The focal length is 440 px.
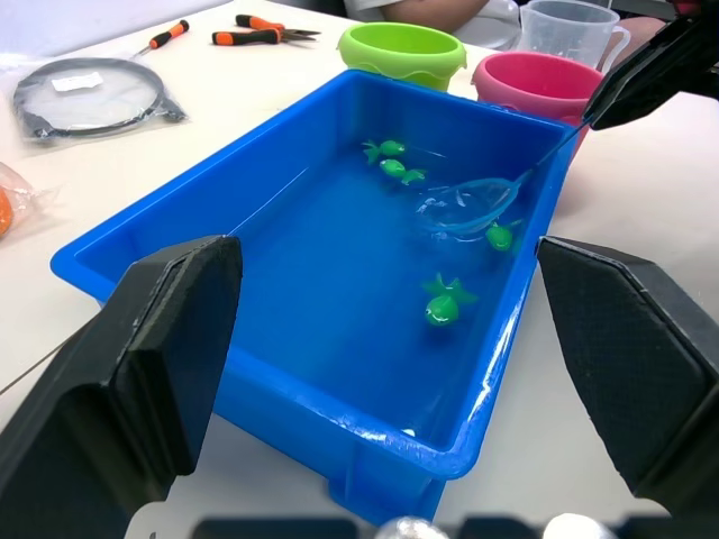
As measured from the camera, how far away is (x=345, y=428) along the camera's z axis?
14.1cm

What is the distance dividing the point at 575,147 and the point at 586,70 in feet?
0.363

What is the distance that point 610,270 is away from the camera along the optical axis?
71 mm

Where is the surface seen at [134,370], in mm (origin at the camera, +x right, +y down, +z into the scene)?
(-29, 13, 56)

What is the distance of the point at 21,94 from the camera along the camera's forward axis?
0.443 metres

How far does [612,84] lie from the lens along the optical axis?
0.251 m

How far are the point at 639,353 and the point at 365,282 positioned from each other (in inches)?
8.16

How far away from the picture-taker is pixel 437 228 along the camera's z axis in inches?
12.27

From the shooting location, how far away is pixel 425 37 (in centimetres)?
41.3

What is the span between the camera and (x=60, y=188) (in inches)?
13.57

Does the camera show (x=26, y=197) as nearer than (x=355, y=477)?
No

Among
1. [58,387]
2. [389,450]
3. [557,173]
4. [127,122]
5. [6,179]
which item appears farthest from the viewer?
[127,122]

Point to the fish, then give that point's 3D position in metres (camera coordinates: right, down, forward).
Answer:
(392, 163), at (0.030, -0.088, 0.362)

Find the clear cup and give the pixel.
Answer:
(567, 28)

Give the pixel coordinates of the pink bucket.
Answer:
[533, 90]

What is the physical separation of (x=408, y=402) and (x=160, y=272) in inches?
6.68

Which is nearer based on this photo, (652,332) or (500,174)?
(652,332)

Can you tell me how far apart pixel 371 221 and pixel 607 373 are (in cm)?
25.2

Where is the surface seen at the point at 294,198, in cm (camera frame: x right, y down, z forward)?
(-4.6, -5.3, 32.8)

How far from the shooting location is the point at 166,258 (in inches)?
2.90
